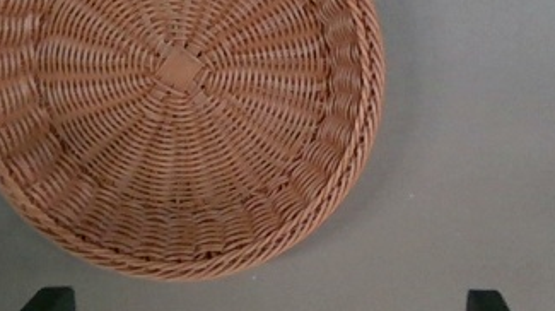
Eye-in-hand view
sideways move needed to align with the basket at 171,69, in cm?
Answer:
10.2 cm to the left
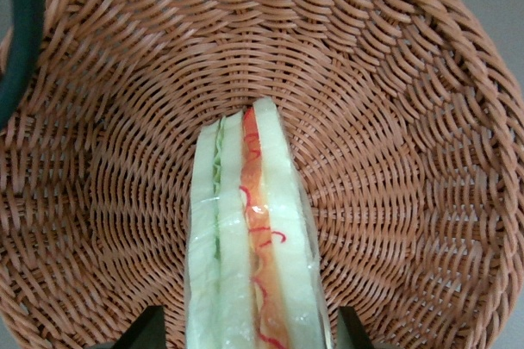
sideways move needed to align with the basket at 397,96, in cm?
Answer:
8.2 cm to the right
